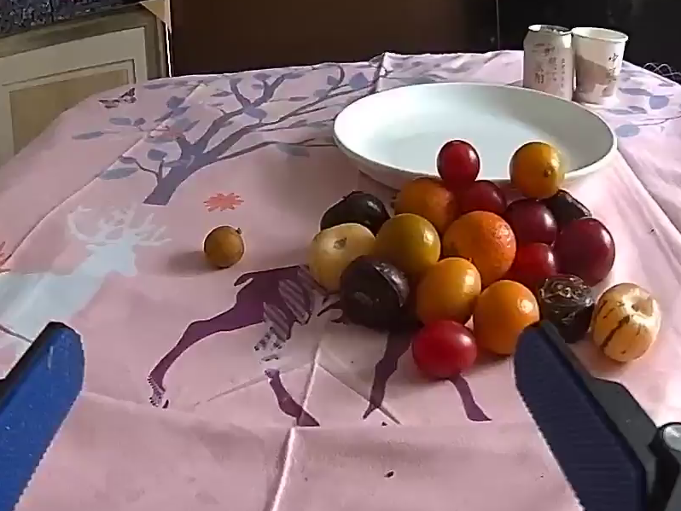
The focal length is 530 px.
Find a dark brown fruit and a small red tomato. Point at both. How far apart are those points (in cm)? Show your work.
Dark brown fruit: at (374, 291), depth ≈ 26.6 cm
Small red tomato: at (445, 349), depth ≈ 23.2 cm
Offset in the image plane ≈ 3.7 cm
Depth offset = 26.6 - 23.2 = 3.4 cm
Straight-line distance = √(offset in the image plane² + depth offset²) = √(3.7² + 3.4²) = 5.0 cm
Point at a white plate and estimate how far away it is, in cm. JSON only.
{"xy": [392, 133], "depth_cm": 50.3}
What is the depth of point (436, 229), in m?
0.32
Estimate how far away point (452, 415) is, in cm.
21.7
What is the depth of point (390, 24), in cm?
129.9
